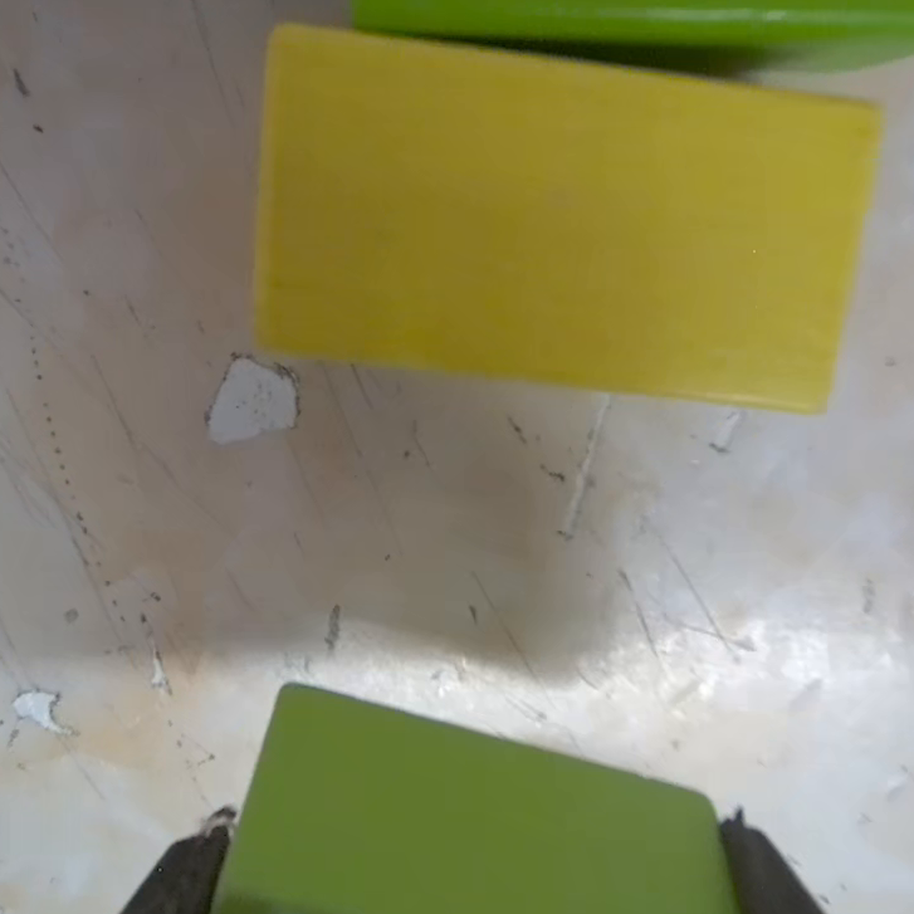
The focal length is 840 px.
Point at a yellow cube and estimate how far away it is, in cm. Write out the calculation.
Position in the image: (516, 216)
Edge pixels: (259, 186), (855, 257)
Apparent size = sqrt((855 - 259)**2 + (257 - 186)**2) = 600 px
True size ~ 5.9 cm
Distance = focal length * true size / apparent size = 840 * 5.9 / 600 = 8.3 cm
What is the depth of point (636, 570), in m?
0.12
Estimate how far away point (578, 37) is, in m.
0.08
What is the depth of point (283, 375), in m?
0.11
